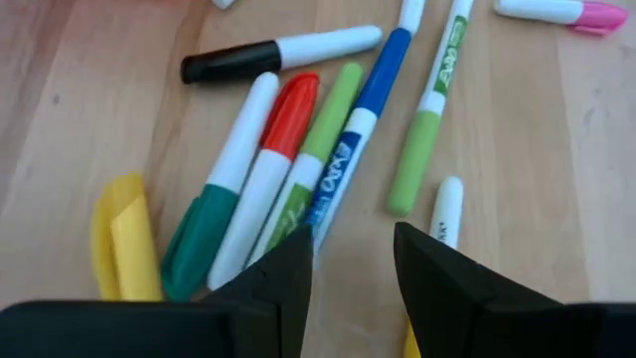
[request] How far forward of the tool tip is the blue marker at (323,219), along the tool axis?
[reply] 0.014 m in the pointing direction.
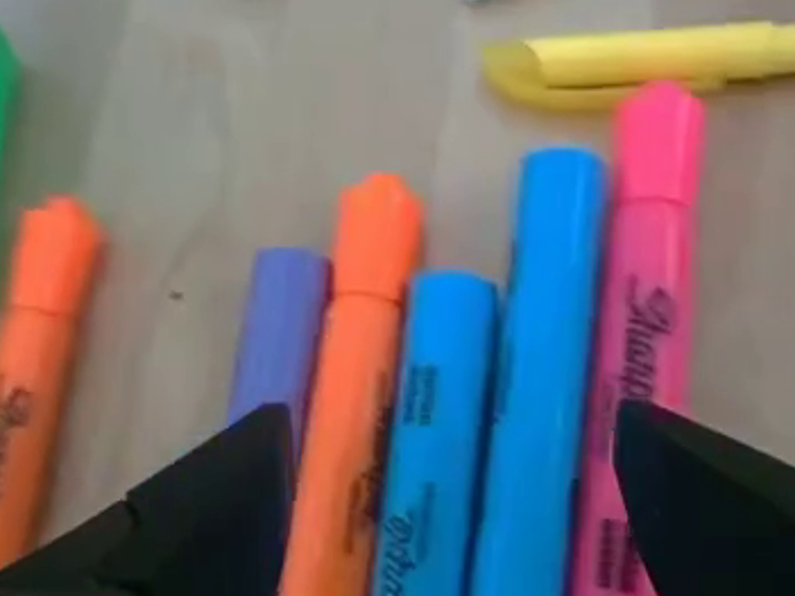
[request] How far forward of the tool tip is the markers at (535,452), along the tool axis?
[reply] 0.017 m in the pointing direction.
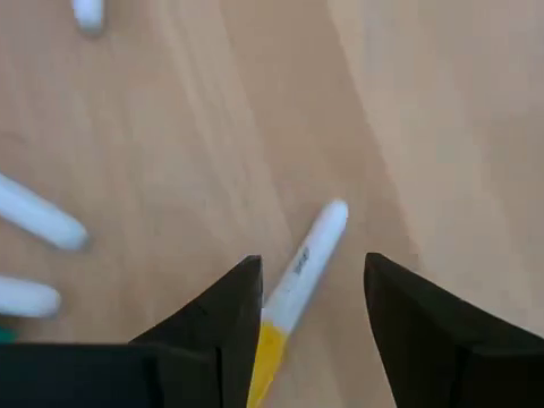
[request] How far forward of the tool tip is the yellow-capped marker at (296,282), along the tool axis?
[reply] 0.018 m in the pointing direction.
